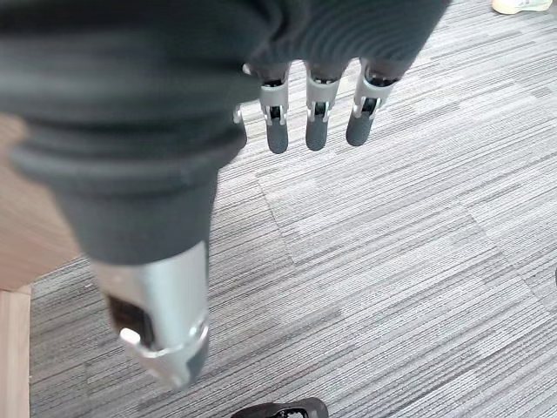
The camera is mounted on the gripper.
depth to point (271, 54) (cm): 7.5
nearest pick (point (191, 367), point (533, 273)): point (191, 367)
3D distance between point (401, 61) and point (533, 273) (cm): 68.8
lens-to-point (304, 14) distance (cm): 6.3
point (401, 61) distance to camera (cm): 9.1
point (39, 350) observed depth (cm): 53.7
